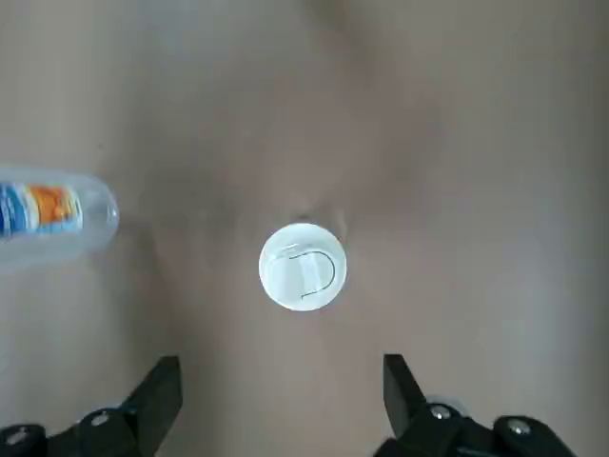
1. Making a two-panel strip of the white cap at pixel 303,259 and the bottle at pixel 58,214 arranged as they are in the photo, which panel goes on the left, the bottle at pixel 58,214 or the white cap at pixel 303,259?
The bottle
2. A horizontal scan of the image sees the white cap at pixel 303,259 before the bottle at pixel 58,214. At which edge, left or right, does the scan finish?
Left
